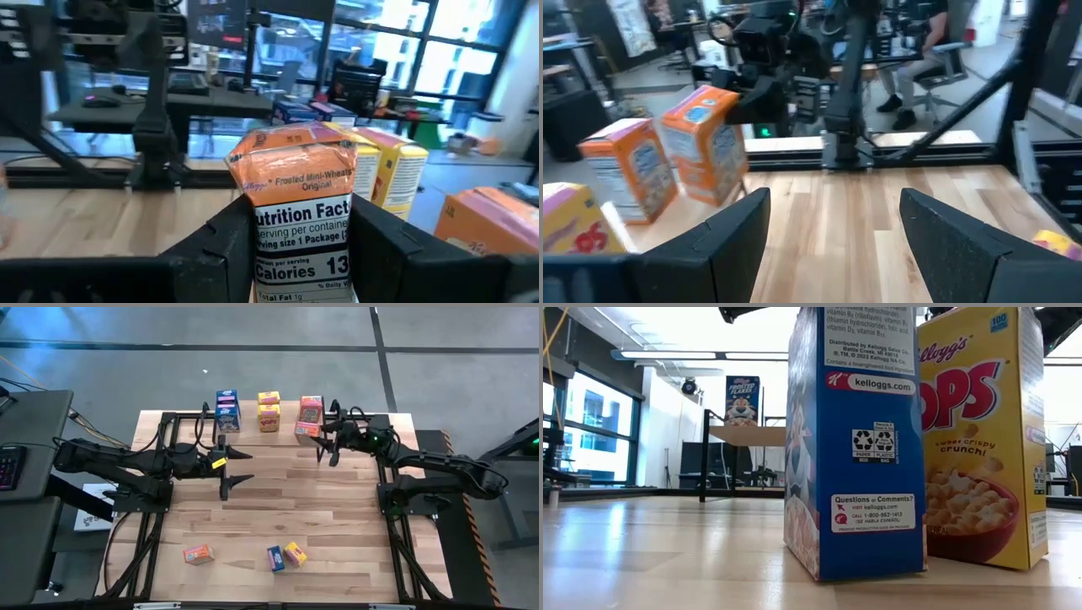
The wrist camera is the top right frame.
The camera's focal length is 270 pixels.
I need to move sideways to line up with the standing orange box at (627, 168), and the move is 23cm left.
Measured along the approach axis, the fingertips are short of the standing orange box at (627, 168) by 19cm.
